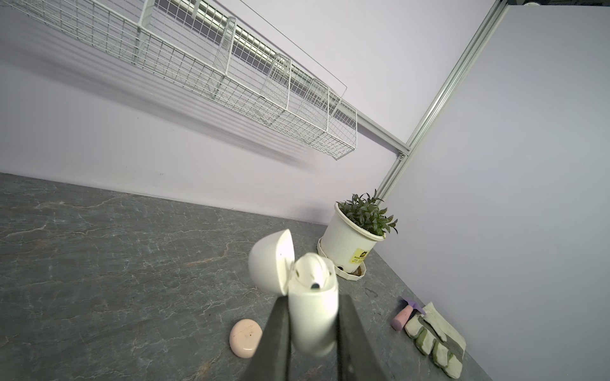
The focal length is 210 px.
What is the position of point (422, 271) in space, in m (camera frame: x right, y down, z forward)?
(0.414, 0.286, 0.775)

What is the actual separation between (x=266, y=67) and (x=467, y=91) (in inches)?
29.55

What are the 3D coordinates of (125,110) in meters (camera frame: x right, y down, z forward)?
(-0.378, -0.150, 0.442)

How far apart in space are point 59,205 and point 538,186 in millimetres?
1099

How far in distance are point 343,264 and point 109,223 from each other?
20.39 inches

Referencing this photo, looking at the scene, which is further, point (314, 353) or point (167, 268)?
point (167, 268)

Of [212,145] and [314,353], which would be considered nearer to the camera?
[314,353]

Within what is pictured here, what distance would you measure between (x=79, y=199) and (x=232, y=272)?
30.1 centimetres

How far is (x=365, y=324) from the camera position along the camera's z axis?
482 mm

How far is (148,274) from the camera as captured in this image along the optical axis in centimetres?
33.5

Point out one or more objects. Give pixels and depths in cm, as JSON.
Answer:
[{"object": "white charging case", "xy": [313, 316], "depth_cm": 7.8}, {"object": "whitish earbud", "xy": [312, 270], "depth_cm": 8.4}]

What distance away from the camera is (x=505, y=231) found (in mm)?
633

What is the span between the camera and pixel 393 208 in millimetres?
909

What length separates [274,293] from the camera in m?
0.087

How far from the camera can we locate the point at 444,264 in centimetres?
73.0

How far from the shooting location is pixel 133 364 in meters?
0.241

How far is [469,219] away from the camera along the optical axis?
706 millimetres

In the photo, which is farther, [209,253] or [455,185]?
[455,185]
